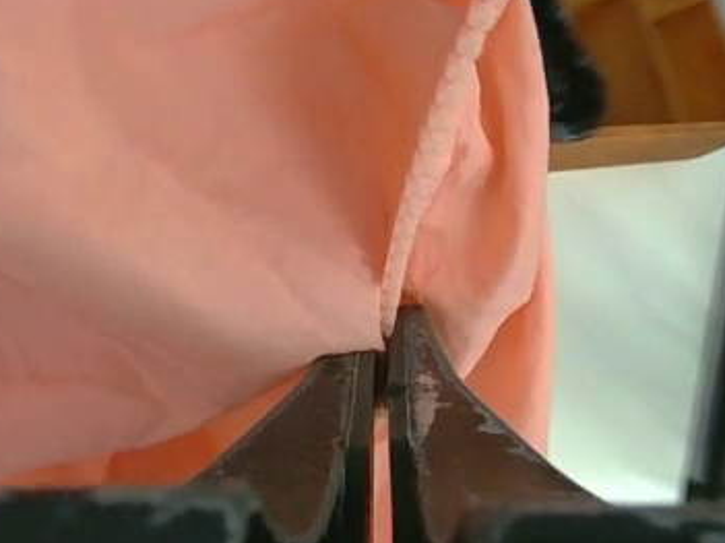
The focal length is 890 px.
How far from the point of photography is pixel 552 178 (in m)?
0.457

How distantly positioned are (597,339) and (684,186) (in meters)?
0.147

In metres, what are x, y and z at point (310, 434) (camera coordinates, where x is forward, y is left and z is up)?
(0.092, 0.005, -0.016)

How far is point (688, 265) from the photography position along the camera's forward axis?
0.514 meters

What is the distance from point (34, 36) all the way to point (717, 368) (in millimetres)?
444

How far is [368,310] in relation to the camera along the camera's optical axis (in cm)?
13.2

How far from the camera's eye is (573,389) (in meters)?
0.427

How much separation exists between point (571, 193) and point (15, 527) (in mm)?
451

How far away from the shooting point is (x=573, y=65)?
0.383 metres

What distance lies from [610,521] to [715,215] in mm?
557

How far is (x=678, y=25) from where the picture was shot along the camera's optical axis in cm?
52.7

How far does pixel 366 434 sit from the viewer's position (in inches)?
3.70

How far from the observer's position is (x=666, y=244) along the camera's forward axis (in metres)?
0.507

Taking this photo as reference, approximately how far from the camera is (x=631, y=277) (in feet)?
1.569

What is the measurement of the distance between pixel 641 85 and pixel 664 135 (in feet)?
0.123

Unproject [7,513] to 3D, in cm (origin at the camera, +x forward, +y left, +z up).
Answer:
(3.5, 1.3, -0.9)

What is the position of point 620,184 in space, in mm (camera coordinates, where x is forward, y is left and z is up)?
(494, -145, 49)
